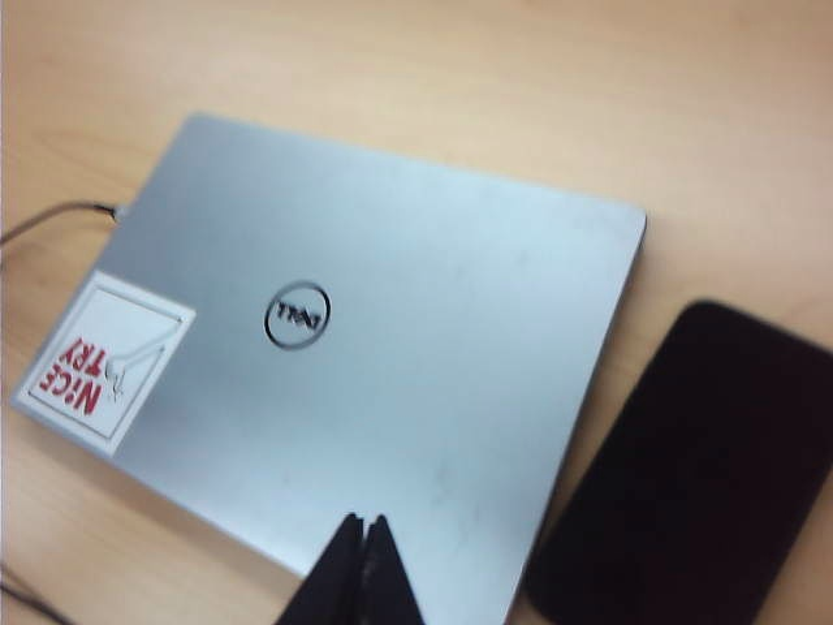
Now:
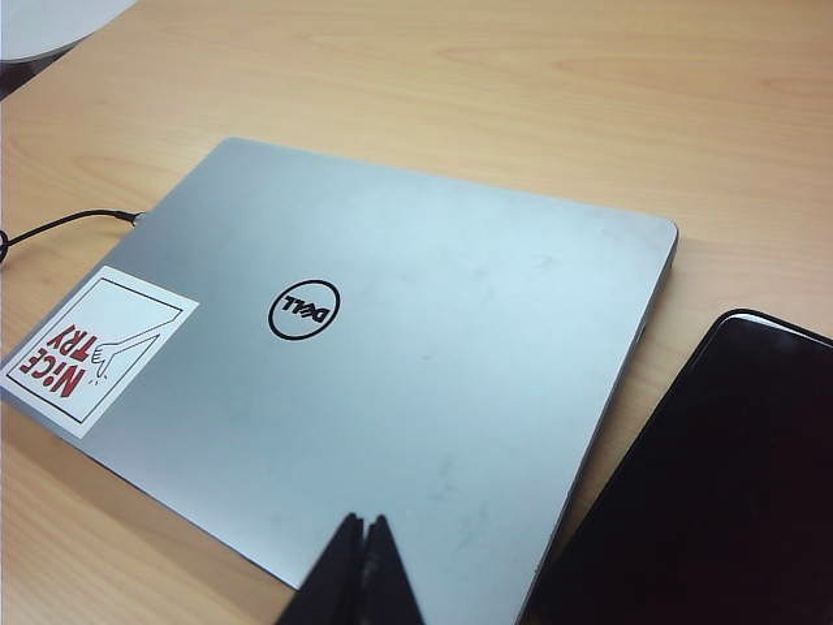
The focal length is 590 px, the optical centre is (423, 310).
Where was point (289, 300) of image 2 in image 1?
[282, 306]
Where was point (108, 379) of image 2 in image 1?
[125, 395]
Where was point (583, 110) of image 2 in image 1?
[556, 64]
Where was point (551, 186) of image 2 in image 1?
[526, 160]
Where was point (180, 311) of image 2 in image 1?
[179, 322]
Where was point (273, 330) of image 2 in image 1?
[270, 338]
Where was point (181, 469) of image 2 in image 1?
[207, 480]
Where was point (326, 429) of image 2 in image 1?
[331, 438]
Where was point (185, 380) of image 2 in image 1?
[196, 393]
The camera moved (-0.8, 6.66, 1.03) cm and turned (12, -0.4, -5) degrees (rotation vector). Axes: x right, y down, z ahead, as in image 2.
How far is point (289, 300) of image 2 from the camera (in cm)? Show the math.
In image 1: (282, 306)
Lens distortion: small
Without the rotation = (282, 306) rotated by (-12, 0.4, 5) degrees = (279, 418)
Disparity in y = 418 − 300 = 118 px
Pixels from centre = 418 − 310 = 108 px
Depth = (focal length × move down − pixels from centre × move ahead) / disparity = (590 × 6.66 − 108 × 1.03) / 118 = (3929.4 − 111.24) / 118 = 3818.16 / 118 = 32.4 cm
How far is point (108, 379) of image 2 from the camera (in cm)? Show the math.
In image 1: (125, 395)
Lens distortion: small
Without the rotation = (125, 395) rotated by (-12, 0.4, 5) degrees = (103, 498)
Disparity in y = 498 − 379 = 119 px
Pixels from centre = 498 − 310 = 188 px
Depth = (focal length × move down − pixels from centre × move ahead) / disparity = (590 × 6.66 − 188 × 1.03) / 119 = (3929.4 − 193.64) / 119 = 3735.76 / 119 = 31.4 cm
